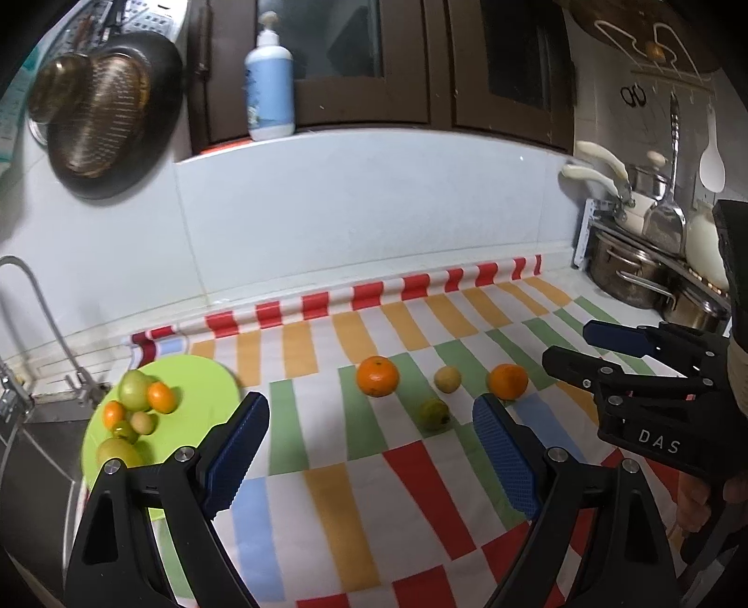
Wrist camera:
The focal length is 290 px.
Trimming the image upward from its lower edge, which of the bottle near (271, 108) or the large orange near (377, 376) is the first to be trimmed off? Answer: The large orange
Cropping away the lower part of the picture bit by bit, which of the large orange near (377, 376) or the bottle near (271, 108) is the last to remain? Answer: The bottle
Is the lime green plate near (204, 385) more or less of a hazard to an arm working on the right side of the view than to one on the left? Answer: Less
